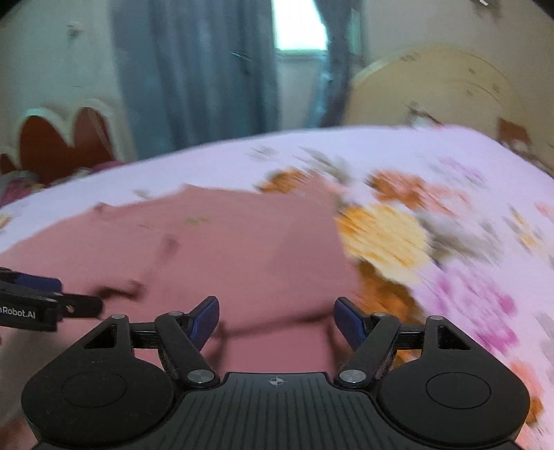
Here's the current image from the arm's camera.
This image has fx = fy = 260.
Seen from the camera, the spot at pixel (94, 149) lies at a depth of 125.6 cm.
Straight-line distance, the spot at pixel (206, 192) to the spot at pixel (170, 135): 112.7 cm.
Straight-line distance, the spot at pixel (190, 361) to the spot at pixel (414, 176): 42.5 cm.
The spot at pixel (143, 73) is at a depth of 101.9 cm.
